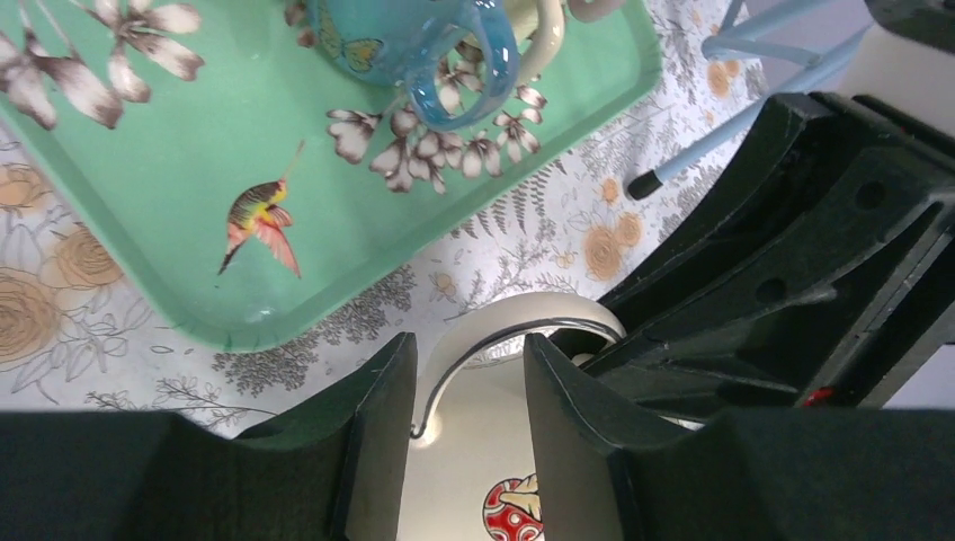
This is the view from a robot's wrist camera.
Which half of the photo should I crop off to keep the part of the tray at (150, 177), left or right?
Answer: Right
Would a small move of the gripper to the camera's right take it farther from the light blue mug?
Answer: Yes
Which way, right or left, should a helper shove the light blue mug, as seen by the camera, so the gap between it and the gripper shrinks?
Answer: Right
